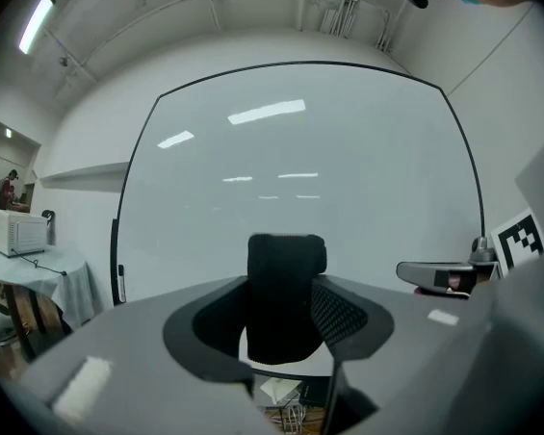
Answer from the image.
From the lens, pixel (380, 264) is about 237 millimeters away.
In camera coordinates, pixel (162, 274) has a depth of 341 millimeters.
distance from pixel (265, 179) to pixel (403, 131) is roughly 371 millimeters
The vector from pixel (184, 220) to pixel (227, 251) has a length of 142 millimeters.
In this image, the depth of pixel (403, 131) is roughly 244 millimeters.
